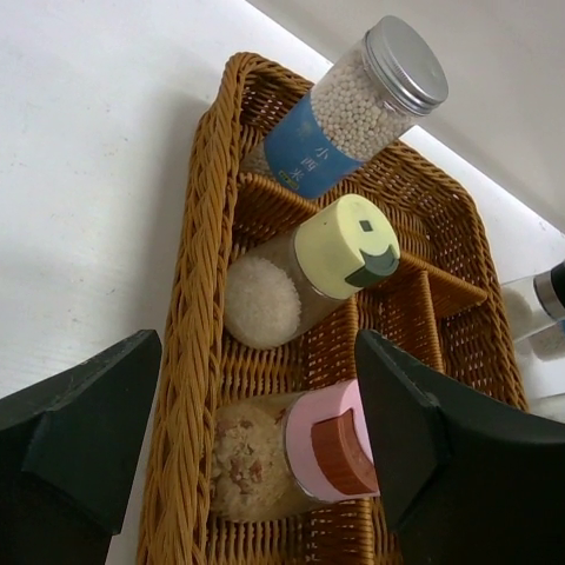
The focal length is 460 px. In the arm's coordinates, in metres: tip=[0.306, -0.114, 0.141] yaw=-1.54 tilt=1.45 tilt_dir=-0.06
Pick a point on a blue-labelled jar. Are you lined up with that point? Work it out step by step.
Blue-labelled jar: at (387, 82)
Spot straight below the gripper: (115, 424)
Gap right in the picture ≈ 0.063 m
Gap up in the picture ≈ 0.158 m
Picture right, in the arm's axes = (cos(yaw), sin(yaw)) = (cos(-1.54), sin(-1.54)) = (0.031, -1.000)
Picture up, in the arm's axes = (-sin(yaw), cos(yaw)) = (1.000, 0.031)
Move = gap right × picture right + gap up × picture up = 0.063 × (0.031, -1.000) + 0.158 × (1.000, 0.031) = (0.160, -0.058) m
Target = tip + move = (0.306, -0.114) + (0.160, -0.058) = (0.466, -0.172) m
Length of the move = √(0.160² + (-0.058)²) = 0.170 m
Lined up (within 0.02 m)? 0.170 ≥ 0.02, so no
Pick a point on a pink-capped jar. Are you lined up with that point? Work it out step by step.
Pink-capped jar: at (293, 453)
Spot straight below the gripper: (115, 424)
Gap right in the picture ≈ 0.045 m
Gap up in the picture ≈ -0.023 m
Picture right, in the arm's axes = (cos(yaw), sin(yaw)) = (cos(-1.54), sin(-1.54)) = (0.031, -1.000)
Picture up, in the arm's axes = (-sin(yaw), cos(yaw)) = (1.000, 0.031)
Move = gap right × picture right + gap up × picture up = 0.045 × (0.031, -1.000) + (-0.023) × (1.000, 0.031) = (-0.022, -0.046) m
Target = tip + move = (0.306, -0.114) + (-0.022, -0.046) = (0.284, -0.160) m
Length of the move = √((-0.022)² + (-0.046)²) = 0.051 m
Lined up (within 0.02 m)? 0.051 ≥ 0.02, so no
